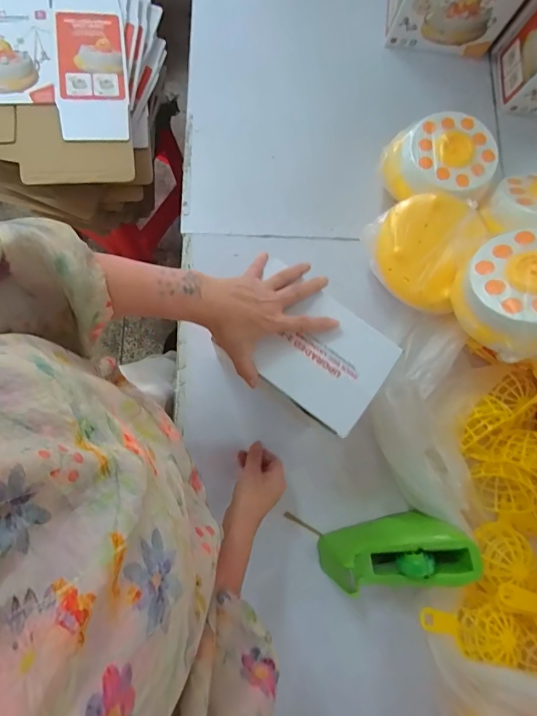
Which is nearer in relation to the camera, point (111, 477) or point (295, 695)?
point (111, 477)

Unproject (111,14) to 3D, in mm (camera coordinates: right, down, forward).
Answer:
(-295, -647, 686)

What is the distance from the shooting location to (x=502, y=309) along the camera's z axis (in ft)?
1.73

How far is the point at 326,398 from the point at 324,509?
0.886ft

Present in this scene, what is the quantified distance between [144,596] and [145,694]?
0.143ft

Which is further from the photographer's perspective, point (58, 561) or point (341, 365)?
point (341, 365)

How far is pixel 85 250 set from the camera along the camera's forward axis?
32.6 cm

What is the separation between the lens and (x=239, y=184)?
43.51 inches

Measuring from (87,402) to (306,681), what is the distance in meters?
0.61

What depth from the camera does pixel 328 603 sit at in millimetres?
672

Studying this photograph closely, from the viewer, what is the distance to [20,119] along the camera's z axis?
65.0 cm

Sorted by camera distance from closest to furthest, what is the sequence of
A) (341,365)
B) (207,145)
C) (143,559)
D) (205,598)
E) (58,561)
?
(58,561), (143,559), (205,598), (341,365), (207,145)

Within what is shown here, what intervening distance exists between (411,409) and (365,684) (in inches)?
16.18

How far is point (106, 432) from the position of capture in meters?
0.28

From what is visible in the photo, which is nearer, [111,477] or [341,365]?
[111,477]

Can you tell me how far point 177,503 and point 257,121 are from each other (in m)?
0.99

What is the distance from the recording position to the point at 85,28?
0.67 meters

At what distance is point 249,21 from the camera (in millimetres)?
833

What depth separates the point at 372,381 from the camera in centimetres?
49.0

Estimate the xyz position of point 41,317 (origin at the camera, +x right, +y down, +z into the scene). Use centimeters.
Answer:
(-20.2, -3.7, 34.1)

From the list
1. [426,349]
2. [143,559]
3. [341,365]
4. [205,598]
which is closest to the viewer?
[143,559]

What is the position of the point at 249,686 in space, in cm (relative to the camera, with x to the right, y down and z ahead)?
(-1.8, 28.0, 37.2)

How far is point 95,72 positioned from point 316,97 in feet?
1.76
